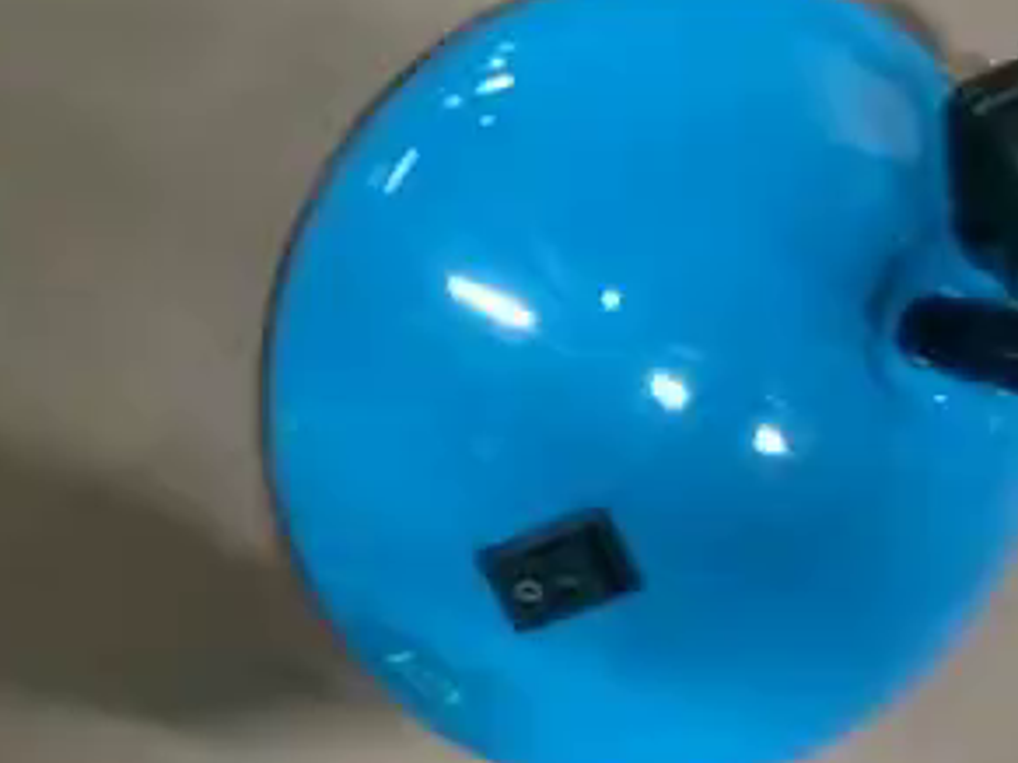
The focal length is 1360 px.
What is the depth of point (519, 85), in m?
0.20
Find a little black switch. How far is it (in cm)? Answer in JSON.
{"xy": [561, 572], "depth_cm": 19.4}
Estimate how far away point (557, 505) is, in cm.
22.1
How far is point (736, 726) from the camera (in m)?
0.24
